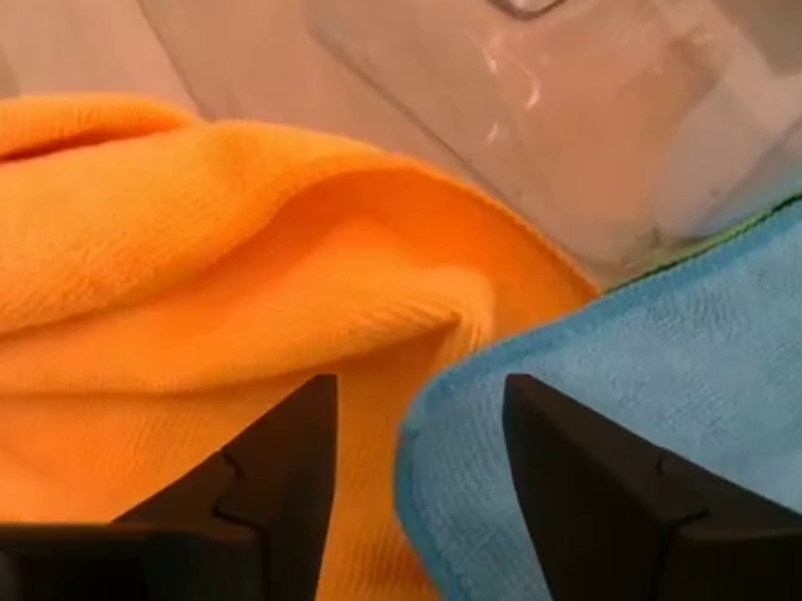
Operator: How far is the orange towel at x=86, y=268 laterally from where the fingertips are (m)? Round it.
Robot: 0.08 to the left
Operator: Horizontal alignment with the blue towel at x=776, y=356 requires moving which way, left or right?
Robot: right
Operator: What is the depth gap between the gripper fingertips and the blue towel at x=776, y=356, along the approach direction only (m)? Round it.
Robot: 0.02
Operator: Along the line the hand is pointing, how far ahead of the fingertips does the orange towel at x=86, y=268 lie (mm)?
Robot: 35
